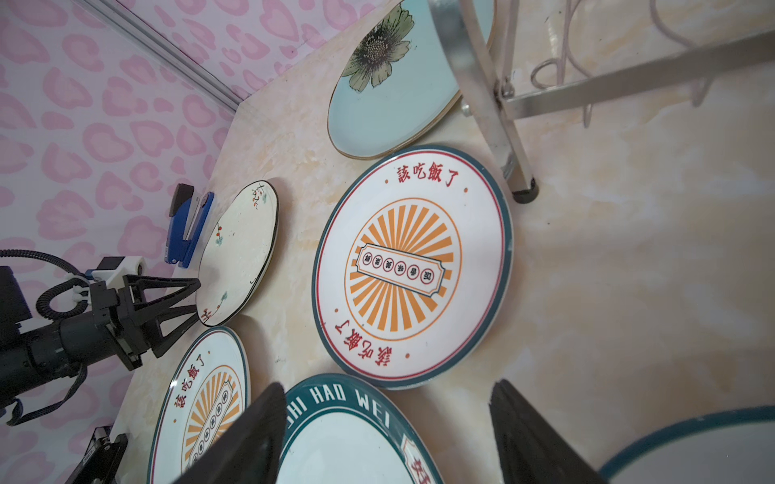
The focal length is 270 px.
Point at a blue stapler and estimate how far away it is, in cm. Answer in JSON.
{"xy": [189, 209], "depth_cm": 53.4}
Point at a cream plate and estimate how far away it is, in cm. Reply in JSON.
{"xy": [240, 243], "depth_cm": 41.4}
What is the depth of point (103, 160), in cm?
54.4
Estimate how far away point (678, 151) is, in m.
0.144
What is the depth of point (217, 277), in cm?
40.9
